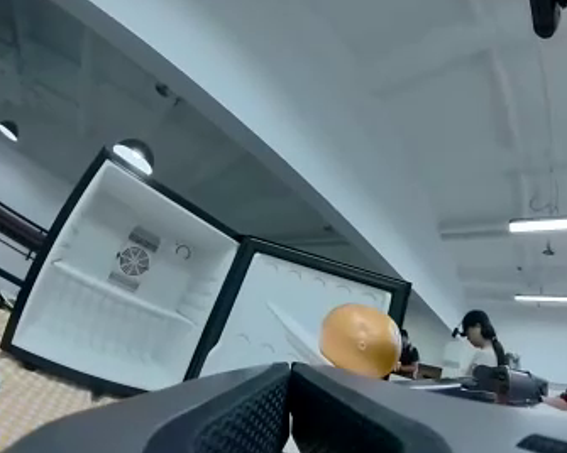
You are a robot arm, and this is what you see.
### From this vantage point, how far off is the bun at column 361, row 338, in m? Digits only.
0.21

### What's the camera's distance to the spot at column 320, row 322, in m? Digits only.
0.55

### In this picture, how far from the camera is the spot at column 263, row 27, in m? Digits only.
1.87

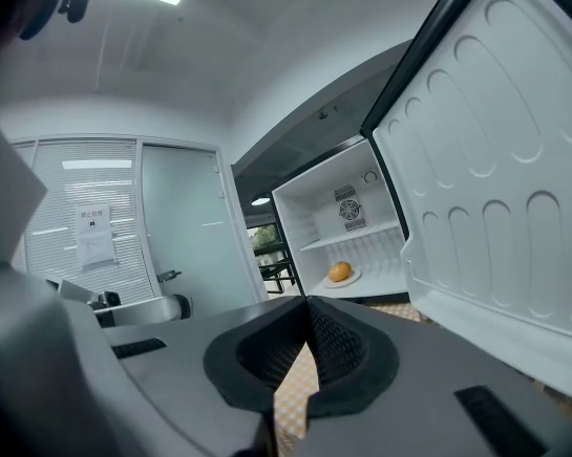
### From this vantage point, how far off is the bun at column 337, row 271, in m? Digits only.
0.57

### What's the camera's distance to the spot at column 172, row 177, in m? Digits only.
1.63

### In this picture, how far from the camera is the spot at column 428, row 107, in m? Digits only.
0.14

